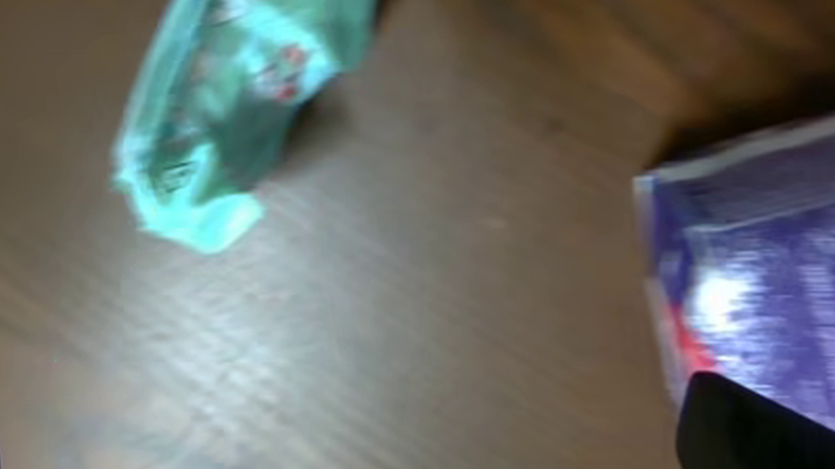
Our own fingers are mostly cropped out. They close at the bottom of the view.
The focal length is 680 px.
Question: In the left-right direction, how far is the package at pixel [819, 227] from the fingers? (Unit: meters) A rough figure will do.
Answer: 0.11m to the right

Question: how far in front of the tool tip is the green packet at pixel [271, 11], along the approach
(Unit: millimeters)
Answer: 95mm

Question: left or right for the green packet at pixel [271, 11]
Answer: left

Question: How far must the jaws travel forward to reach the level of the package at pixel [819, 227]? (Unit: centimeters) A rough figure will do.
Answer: 6cm

